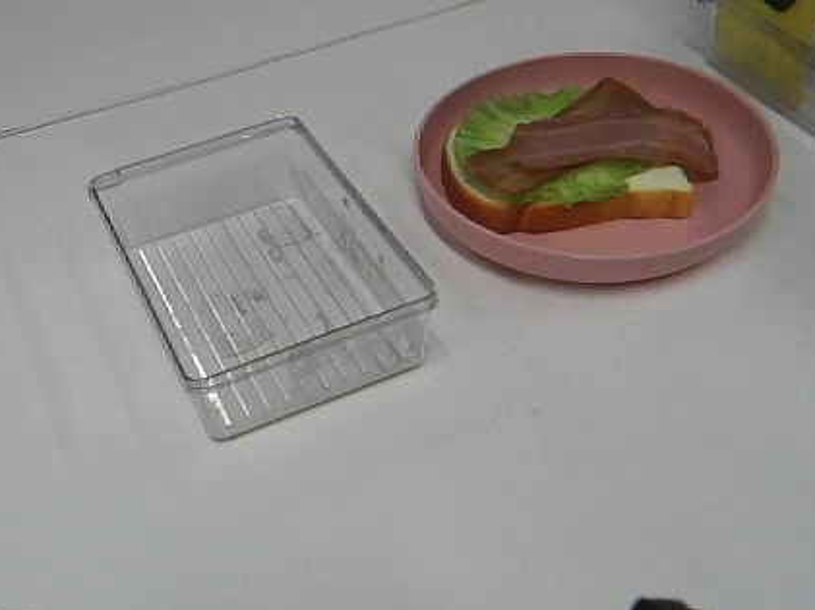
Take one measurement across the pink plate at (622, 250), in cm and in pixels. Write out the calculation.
Physical span ≈ 20.4 cm
Opposite edges: (417, 167), (777, 167)
Span in the image = 777 - 417 = 360 px
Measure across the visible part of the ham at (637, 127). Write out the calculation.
Physical span ≈ 10.5 cm
Opposite edges: (528, 122), (706, 131)
Span in the image = √((706 - 528)² + (131 - 122)²) = 178 px
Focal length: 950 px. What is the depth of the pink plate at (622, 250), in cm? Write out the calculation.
Depth = focal length · physical span / span in the image = 950 · 20.4 / 360 = 53.8 cm
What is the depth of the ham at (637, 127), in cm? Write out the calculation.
Depth = focal length · physical span / span in the image = 950 · 10.5 / 178 = 56.0 cm
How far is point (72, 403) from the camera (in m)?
0.50
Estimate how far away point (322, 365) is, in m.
0.47
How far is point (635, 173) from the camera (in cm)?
55.5
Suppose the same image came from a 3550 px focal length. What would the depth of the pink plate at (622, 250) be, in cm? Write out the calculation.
Depth = focal length · physical span / span in the image = 3550 · 20.4 / 360 = 201.2 cm
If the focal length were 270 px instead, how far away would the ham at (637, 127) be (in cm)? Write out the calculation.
Depth = focal length · physical span / span in the image = 270 · 10.5 / 178 = 15.9 cm
